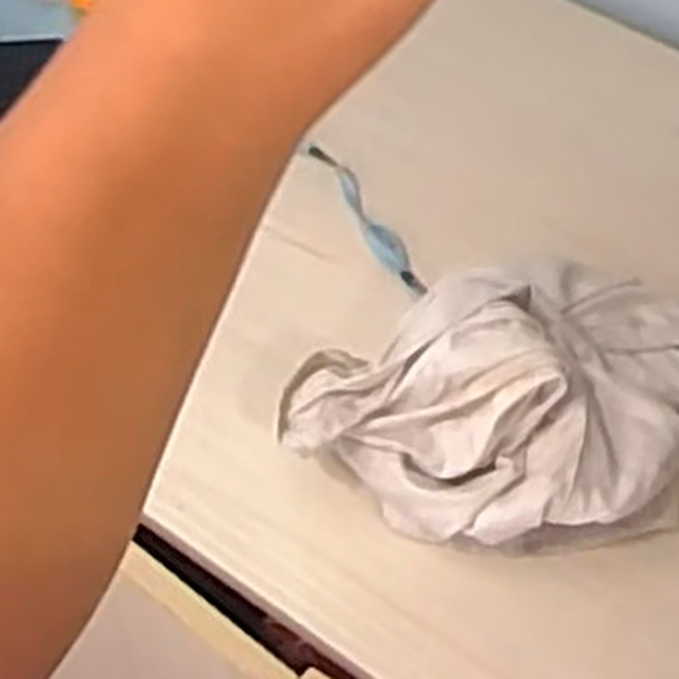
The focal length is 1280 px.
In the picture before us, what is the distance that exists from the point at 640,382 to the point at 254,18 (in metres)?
0.60

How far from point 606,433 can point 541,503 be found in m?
0.06

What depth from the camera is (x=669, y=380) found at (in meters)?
0.77

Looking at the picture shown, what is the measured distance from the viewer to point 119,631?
192.6 cm

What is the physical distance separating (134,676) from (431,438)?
1364 millimetres

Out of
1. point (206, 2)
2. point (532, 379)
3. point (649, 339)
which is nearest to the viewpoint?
point (206, 2)

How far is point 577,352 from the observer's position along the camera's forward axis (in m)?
0.75

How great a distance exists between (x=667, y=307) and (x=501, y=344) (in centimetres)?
14.9

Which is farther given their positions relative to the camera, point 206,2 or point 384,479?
point 384,479

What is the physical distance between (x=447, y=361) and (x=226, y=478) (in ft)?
0.51

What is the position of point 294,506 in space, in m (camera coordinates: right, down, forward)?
(-0.027, 0.101, 0.760)

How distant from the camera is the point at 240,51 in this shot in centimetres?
18.9

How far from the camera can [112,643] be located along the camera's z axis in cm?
192.9

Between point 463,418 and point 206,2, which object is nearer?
point 206,2

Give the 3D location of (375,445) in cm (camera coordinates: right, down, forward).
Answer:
(2.0, 5.9, 71.1)

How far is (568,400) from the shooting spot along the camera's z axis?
28.02 inches

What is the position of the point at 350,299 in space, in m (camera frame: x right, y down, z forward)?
(0.007, -0.025, 0.827)

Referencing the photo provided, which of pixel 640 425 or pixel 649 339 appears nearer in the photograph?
pixel 640 425

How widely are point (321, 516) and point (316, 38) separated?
59.5 centimetres

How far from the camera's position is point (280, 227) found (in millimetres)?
838

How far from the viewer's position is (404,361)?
71.2 cm

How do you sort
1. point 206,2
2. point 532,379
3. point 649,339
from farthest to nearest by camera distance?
1. point 649,339
2. point 532,379
3. point 206,2

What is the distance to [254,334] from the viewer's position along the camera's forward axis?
0.81 metres
